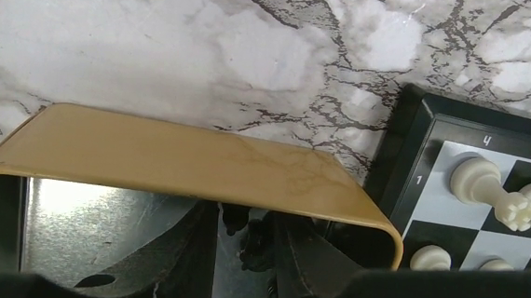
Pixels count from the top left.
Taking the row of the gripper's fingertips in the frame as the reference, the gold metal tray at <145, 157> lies above it.
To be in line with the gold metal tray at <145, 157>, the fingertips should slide 2.4 cm to the left.
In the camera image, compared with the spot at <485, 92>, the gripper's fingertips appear lower.
